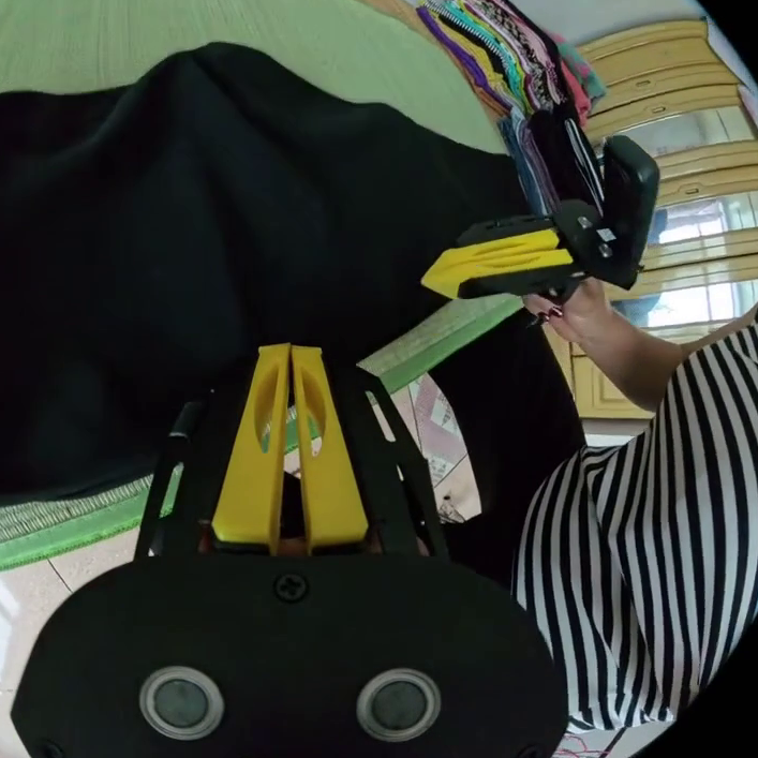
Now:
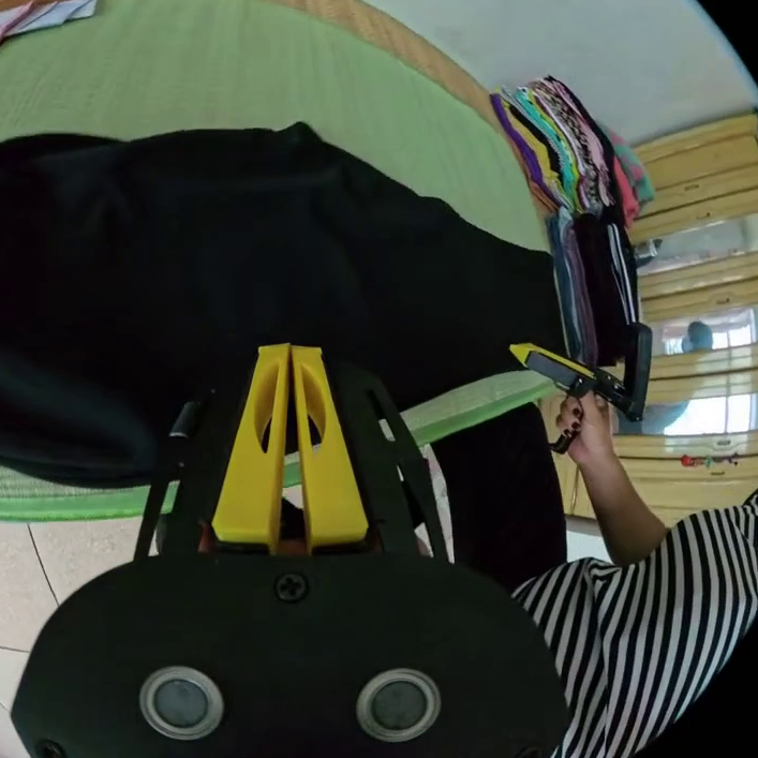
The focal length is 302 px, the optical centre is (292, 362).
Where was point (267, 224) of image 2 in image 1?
[185, 160]
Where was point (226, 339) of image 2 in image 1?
[162, 302]
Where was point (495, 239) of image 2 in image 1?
[452, 143]
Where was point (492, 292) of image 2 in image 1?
[460, 197]
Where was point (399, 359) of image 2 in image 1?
[375, 283]
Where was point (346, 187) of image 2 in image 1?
[273, 105]
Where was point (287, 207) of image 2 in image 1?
[206, 137]
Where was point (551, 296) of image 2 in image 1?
[520, 197]
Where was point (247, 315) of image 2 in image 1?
[181, 268]
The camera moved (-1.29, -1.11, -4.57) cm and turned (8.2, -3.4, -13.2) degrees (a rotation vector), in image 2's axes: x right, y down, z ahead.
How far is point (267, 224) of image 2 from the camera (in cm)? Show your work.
In image 1: (185, 160)
Lens distortion: too large to triangulate
Depth by eye ≈ 26.7 cm
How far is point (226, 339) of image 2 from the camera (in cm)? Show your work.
In image 1: (162, 302)
Lens distortion: too large to triangulate
Depth by eye ≈ 24.1 cm
